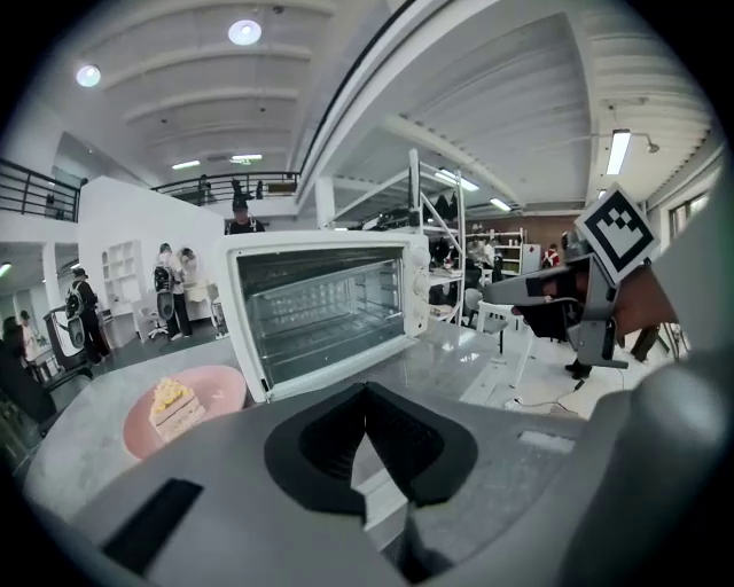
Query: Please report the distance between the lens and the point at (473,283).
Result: 234.0 cm
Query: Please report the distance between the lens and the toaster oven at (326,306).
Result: 52.8 cm
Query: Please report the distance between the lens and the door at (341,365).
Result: 31.3 cm
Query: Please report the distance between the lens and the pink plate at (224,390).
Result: 24.9 cm
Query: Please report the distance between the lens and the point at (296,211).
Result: 435.7 cm
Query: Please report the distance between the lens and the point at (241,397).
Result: 22.0 cm
